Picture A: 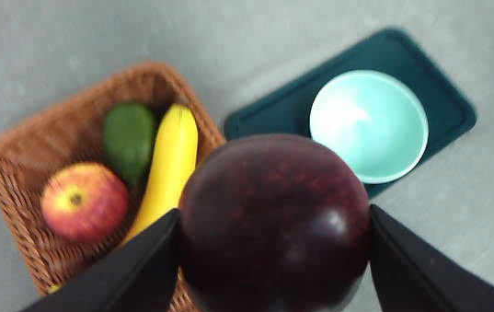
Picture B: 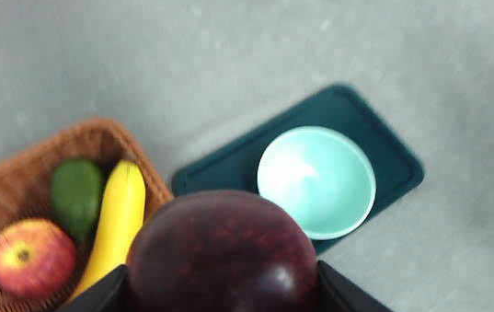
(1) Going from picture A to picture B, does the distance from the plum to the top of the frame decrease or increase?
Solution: increase
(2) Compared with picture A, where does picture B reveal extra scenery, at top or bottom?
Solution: top
